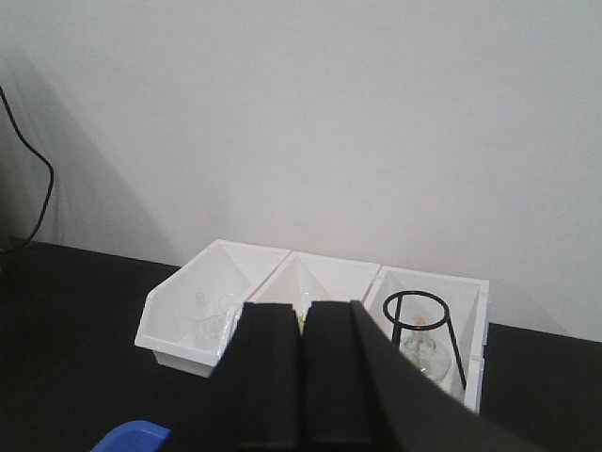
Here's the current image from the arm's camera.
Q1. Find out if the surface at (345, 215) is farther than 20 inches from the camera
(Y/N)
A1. Y

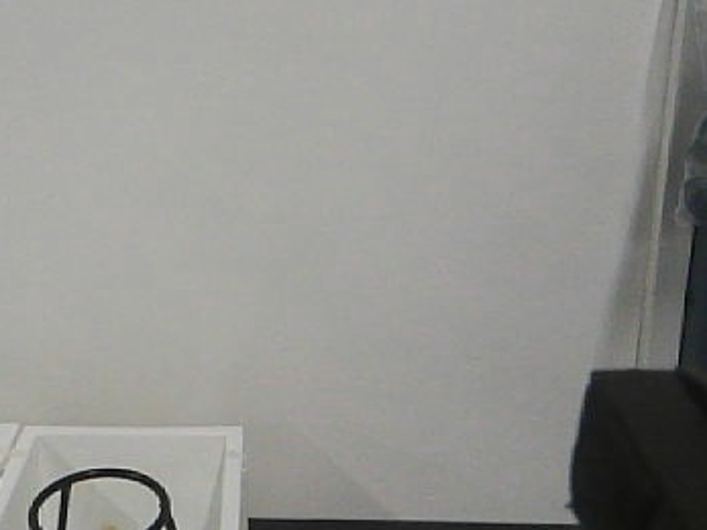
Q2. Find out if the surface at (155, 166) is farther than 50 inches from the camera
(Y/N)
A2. N

